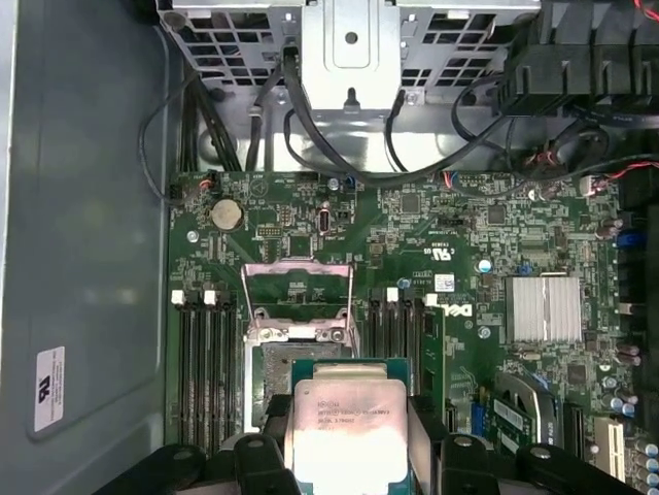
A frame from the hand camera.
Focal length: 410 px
1. The point at <607, 295> — depth, in millimeters? No need to be exact. Just the number.
271
2. I want to know how far the cover at <298, 271> is from the camera. I need it in millimeters. No need to be exact. Just the number.
274
3. Find the distance between the point at <20, 404> and the camera. I need it in millimeters. No need to be exact. Just the number.
146
4. Is the point at <384, 390> set back farther from the camera than the green board at <464, 206>? Write 1 for yes and 0 for no.
0
5. Guess how far the point at <472, 293> is from the lens. I need it in millimeters. No need to be exact. Just the number.
272
6. Can you measure the point at <290, 167> to the green board at <464, 206>, in millimeters? No need to be exact. Just the number.
123
